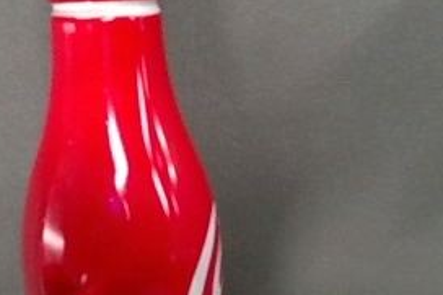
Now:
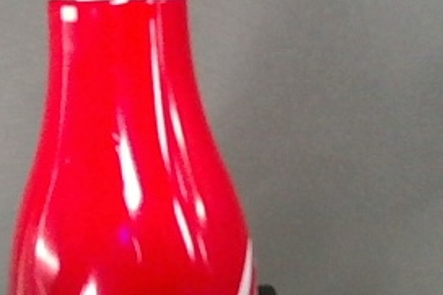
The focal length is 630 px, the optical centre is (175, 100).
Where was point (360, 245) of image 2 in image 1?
[264, 232]
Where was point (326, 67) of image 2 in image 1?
[201, 23]
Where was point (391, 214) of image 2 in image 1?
[297, 192]
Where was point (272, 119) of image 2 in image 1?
hidden
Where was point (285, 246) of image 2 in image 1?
hidden
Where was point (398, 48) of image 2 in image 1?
out of view
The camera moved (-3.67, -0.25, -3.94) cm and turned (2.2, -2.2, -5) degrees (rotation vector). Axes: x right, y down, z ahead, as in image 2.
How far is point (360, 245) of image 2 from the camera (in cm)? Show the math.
In image 1: (264, 232)
Lens distortion: small
With the camera's turn undone = (264, 232) rotated by (-2.2, 2.2, 5) degrees = (277, 267)
Disparity in x = 277 - 360 = -83 px
Pixels from centre = 277 - 175 = 102 px
Depth = (focal length * move right - pixels from centre * move ahead) / disparity = (630 * (-3.67) - 102 * (-3.94)) / (-83) = (-2312.1 - (-401.88)) / (-83) = -1910.22 / (-83) = 23.0 cm
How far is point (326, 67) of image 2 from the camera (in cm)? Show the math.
In image 1: (201, 23)
Lens distortion: small
With the camera's turn undone = (201, 23) rotated by (-2.2, 2.2, 5) degrees = (231, 51)
Disparity in x = 231 - 326 = -95 px
Pixels from centre = 231 - 175 = 56 px
Depth = (focal length * move right - pixels from centre * move ahead) / disparity = (630 * (-3.67) - 56 * (-3.94)) / (-95) = (-2312.1 - (-220.64)) / (-95) = -2091.46 / (-95) = 22.0 cm
